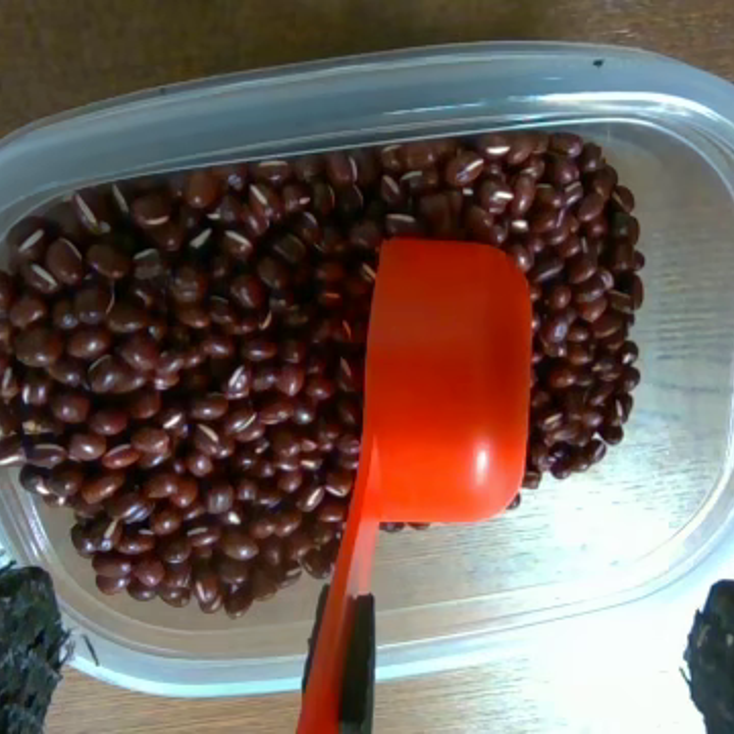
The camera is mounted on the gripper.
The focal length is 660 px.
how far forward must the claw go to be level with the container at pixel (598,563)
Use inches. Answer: 4
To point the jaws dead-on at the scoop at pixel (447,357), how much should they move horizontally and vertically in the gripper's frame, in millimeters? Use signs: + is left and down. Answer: -11, -23
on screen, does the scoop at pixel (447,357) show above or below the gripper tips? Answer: above
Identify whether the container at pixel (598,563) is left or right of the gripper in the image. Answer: right
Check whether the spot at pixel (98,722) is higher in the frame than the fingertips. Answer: no
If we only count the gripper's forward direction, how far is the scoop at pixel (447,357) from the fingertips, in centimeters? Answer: 4
